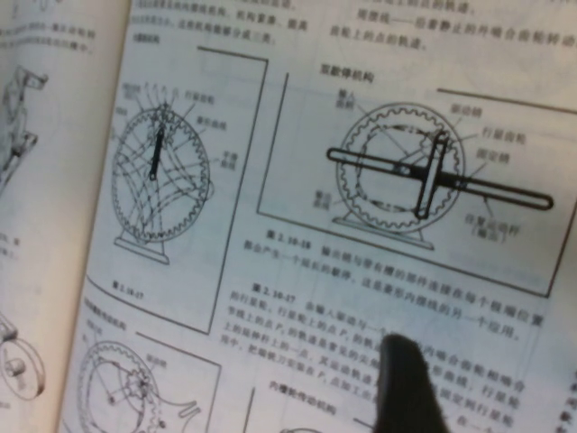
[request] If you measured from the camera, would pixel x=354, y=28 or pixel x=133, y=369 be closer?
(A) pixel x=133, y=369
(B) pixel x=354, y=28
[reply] (B) pixel x=354, y=28
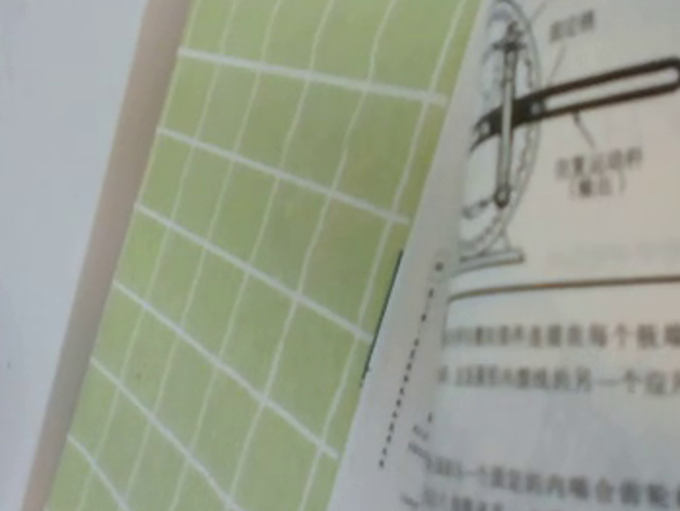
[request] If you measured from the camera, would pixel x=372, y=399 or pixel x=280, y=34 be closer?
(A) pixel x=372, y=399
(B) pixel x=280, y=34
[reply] (A) pixel x=372, y=399
